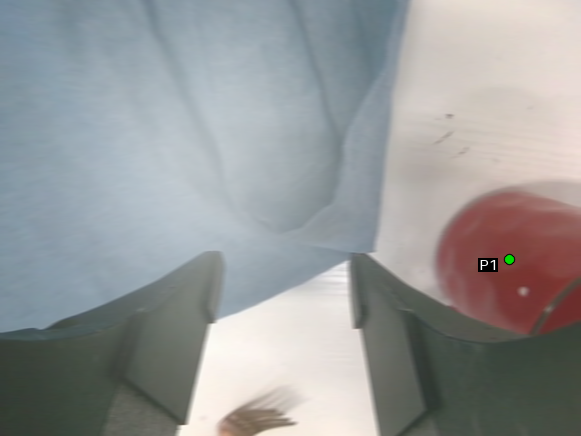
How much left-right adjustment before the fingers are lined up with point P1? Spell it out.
right by ten centimetres
